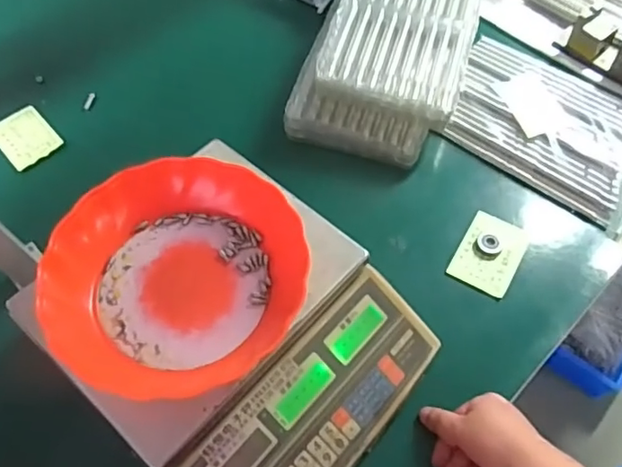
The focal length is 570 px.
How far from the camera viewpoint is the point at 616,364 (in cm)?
122.2

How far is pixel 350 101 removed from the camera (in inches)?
27.59

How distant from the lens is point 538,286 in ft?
2.035

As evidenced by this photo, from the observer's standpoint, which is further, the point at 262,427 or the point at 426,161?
the point at 426,161

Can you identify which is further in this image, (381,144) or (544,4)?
(544,4)

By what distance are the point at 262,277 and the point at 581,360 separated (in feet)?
3.256

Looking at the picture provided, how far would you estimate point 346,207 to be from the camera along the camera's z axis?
0.669 metres

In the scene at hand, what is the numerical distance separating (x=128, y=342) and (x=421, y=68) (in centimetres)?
45.6

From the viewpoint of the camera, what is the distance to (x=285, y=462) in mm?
475

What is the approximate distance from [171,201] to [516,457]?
35.9 cm

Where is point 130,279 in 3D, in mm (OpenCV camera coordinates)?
(-157, 40, 499)

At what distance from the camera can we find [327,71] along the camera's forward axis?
671 mm

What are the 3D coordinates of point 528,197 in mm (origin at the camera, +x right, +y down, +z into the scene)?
(255, -43, 670)

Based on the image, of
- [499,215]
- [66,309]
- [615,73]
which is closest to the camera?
[66,309]

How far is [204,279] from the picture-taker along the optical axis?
49.2 centimetres

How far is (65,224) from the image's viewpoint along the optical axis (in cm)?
46.6

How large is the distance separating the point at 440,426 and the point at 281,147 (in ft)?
1.227

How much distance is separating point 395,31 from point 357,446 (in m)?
0.486

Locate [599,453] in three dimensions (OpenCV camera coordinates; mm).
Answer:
(623, 474, 1231)

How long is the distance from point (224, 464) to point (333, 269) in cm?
18.5

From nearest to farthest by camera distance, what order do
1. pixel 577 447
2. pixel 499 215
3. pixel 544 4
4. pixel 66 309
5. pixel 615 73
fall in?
pixel 66 309 < pixel 499 215 < pixel 615 73 < pixel 544 4 < pixel 577 447

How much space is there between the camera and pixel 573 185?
2.194 ft

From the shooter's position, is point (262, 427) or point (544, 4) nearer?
point (262, 427)
